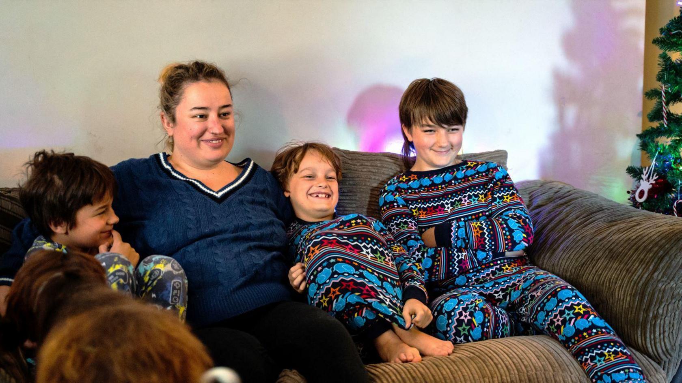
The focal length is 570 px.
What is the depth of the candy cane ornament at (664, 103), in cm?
219.1
